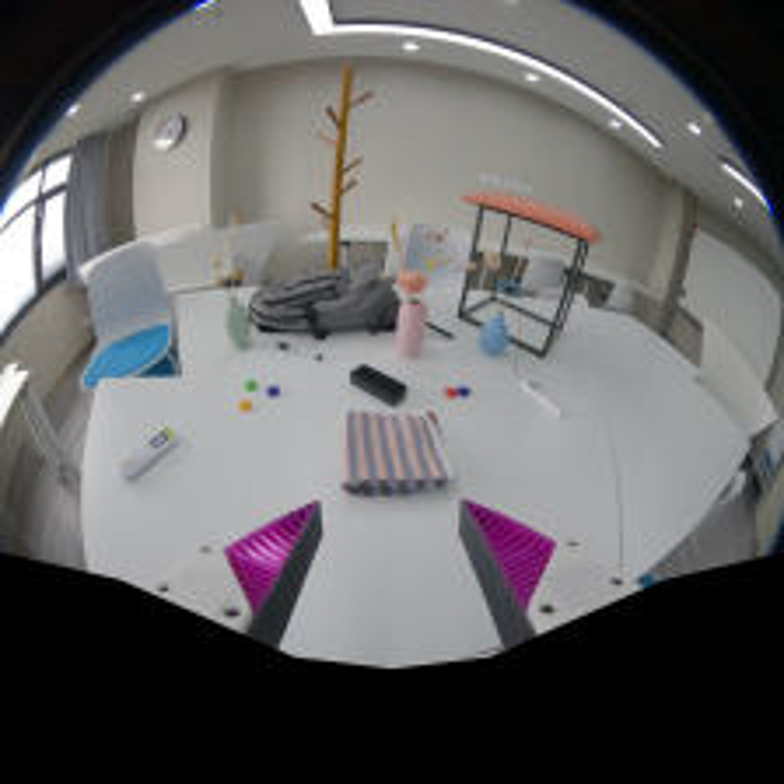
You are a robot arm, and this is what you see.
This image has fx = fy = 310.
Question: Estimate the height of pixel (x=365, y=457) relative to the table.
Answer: 0.026 meters

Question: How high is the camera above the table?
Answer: 0.444 meters

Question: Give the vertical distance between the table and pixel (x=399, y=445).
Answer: 0.024 meters

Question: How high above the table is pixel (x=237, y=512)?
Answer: 0.000 meters

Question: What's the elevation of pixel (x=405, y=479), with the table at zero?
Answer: 0.032 meters

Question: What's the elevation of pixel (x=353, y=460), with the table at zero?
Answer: 0.026 meters

